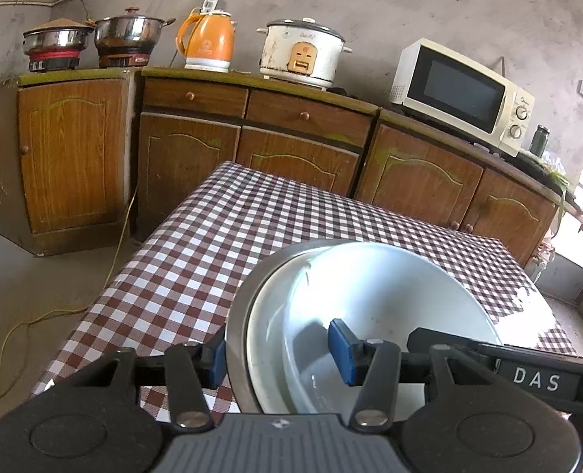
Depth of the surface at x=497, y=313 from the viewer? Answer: About 484 mm
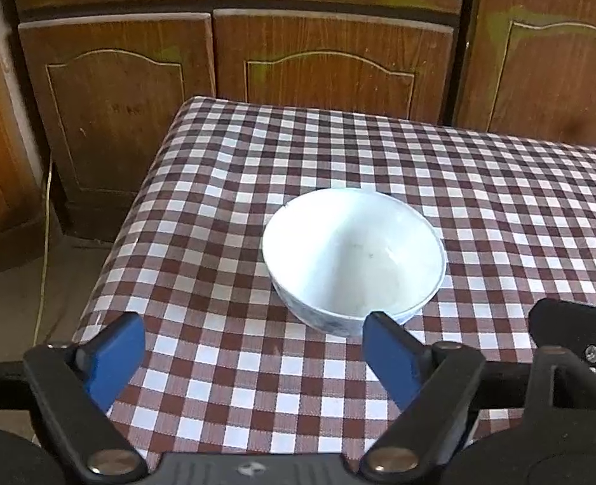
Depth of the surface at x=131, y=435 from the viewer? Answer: About 275 mm
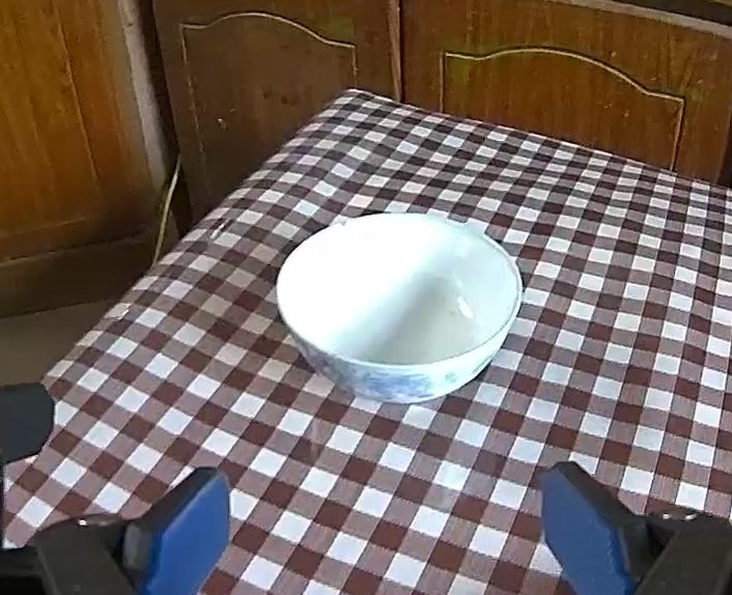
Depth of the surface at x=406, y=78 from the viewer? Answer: About 843 mm
